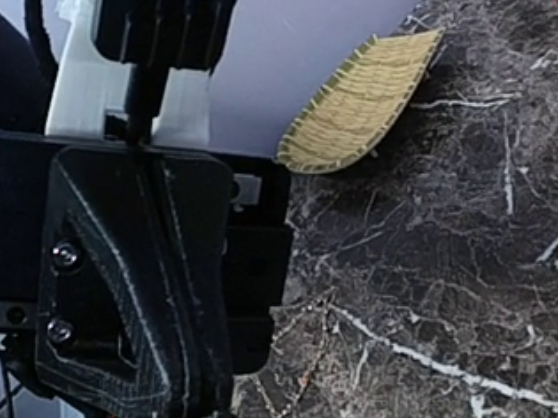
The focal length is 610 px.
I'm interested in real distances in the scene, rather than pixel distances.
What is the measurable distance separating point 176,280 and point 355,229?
1.428 ft

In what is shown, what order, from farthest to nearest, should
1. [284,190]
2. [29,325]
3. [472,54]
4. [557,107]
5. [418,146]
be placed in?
[472,54] → [418,146] → [557,107] → [284,190] → [29,325]

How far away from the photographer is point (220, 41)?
6.05 inches

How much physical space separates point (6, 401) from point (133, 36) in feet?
2.458

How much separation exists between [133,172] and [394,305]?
33.6 centimetres

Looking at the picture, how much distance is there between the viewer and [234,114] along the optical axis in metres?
0.768

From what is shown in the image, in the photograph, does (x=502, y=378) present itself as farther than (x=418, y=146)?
No

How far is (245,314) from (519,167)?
33.2 cm

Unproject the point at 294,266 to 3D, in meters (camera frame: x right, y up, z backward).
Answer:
(0.015, -0.053, -0.564)

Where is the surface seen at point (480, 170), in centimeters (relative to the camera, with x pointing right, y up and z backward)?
(16.4, 2.7, -47.7)

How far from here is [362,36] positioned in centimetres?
80.3

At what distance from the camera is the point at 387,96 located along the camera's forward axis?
63.1 centimetres

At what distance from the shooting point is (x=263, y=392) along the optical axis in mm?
475

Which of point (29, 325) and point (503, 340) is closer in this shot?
point (29, 325)

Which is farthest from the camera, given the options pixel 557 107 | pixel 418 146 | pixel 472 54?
pixel 472 54

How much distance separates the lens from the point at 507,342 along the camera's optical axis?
0.357 metres

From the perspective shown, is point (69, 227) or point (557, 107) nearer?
point (69, 227)

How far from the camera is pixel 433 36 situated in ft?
2.004

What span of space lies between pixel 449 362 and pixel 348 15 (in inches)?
21.37

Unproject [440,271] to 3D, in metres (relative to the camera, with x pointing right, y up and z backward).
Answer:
(0.119, -0.047, -0.438)

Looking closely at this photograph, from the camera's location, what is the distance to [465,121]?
53.3cm

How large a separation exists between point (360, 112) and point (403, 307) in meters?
0.274

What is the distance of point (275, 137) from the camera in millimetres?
797
